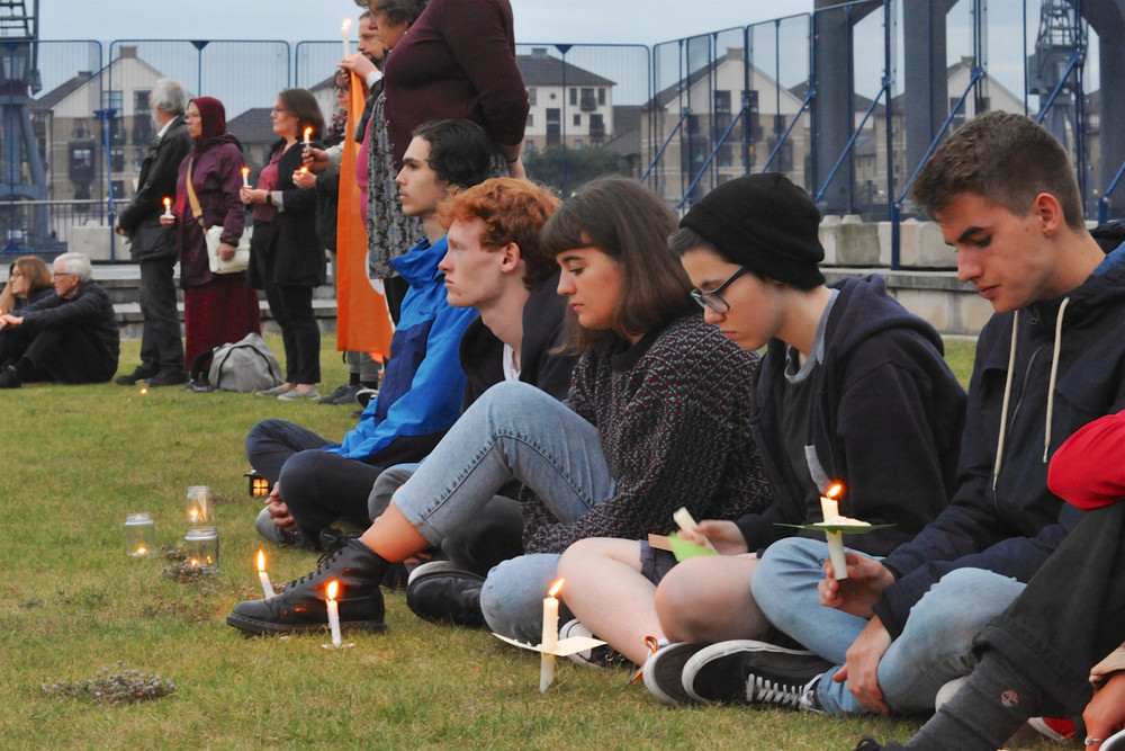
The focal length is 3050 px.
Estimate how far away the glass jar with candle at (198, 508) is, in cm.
1197.7
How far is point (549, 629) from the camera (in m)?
6.508
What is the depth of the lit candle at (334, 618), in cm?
769.1
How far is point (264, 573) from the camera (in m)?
8.160
